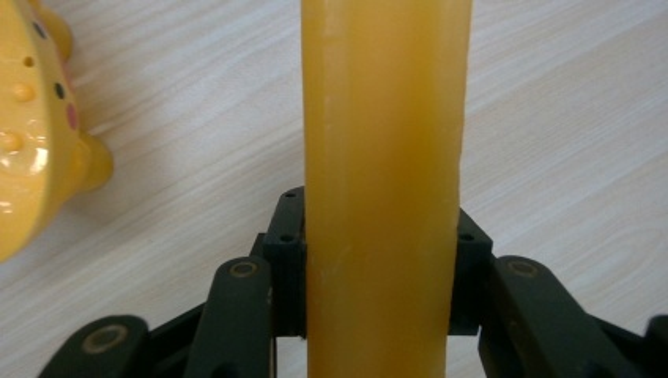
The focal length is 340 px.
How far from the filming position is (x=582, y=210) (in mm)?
219

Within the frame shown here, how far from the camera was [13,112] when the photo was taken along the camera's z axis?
14.3cm

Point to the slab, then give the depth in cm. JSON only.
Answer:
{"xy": [386, 118], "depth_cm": 6.2}

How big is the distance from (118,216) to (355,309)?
154 millimetres

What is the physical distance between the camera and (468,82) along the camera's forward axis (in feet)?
0.653

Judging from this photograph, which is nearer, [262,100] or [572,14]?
[262,100]

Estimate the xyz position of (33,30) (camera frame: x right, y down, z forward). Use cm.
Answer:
(-10.3, -5.4, 11.7)

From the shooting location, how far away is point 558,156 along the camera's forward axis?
213 millimetres

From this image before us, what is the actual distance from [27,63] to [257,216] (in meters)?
0.118

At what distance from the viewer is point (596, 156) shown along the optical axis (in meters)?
0.218

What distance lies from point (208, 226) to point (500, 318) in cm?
15.1

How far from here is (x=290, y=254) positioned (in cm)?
7.6

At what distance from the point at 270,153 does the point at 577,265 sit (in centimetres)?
20.8

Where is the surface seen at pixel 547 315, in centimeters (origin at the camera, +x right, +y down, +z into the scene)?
(3.6, 2.1, 5.7)

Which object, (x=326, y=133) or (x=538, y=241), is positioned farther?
(x=538, y=241)

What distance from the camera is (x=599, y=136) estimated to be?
0.217 metres

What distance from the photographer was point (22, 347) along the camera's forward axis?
6.69 inches

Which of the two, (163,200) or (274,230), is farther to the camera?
(163,200)
